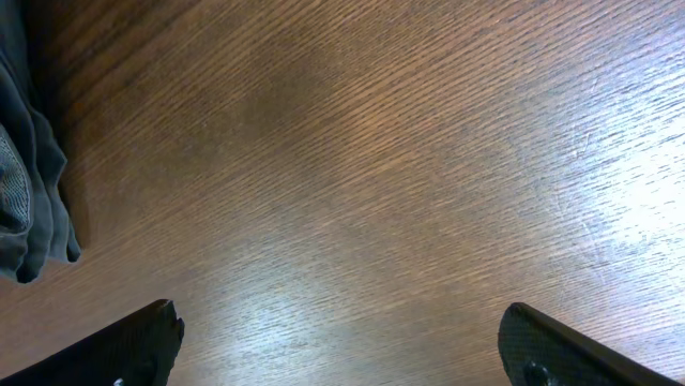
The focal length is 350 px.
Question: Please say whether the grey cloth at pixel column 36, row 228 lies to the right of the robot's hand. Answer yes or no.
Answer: No.

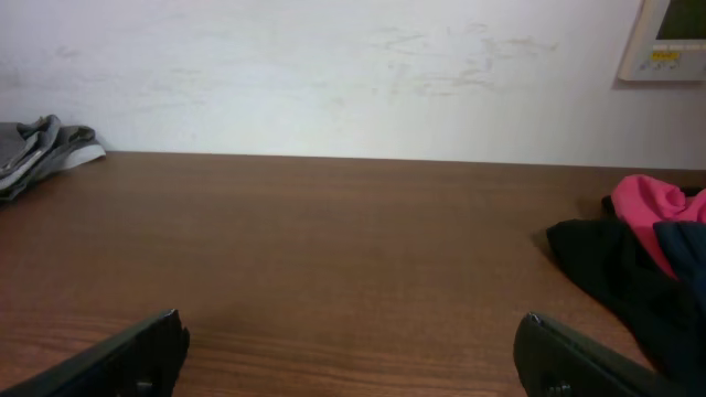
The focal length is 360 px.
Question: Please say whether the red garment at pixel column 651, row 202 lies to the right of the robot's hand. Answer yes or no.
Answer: Yes.

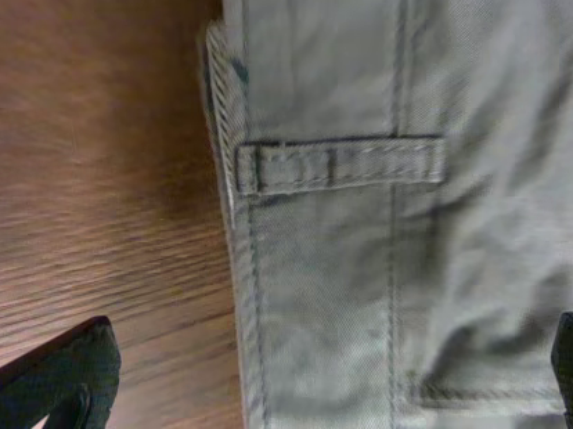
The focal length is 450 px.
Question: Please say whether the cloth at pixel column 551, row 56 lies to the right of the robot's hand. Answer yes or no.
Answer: Yes.

